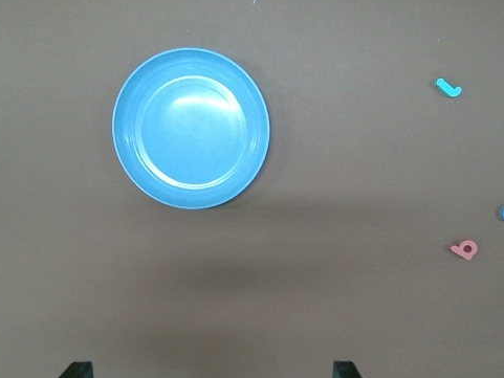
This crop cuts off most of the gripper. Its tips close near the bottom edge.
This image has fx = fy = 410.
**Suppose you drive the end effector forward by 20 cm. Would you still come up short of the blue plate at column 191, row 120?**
yes

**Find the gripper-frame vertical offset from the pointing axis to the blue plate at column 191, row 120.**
up by 15.4 cm

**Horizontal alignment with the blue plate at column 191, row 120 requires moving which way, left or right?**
left

